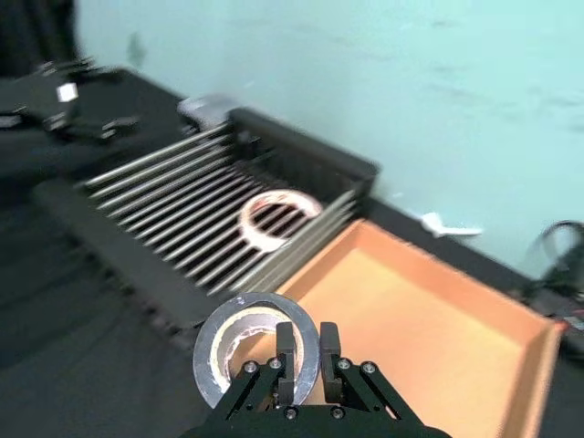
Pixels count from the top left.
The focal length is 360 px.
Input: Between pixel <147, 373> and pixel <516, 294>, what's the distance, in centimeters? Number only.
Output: 36.1
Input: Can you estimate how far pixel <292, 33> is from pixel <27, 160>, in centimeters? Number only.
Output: 40.2
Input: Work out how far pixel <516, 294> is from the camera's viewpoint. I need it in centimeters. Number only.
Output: 37.0
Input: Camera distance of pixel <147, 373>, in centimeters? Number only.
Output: 28.2
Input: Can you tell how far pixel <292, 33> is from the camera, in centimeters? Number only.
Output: 47.7
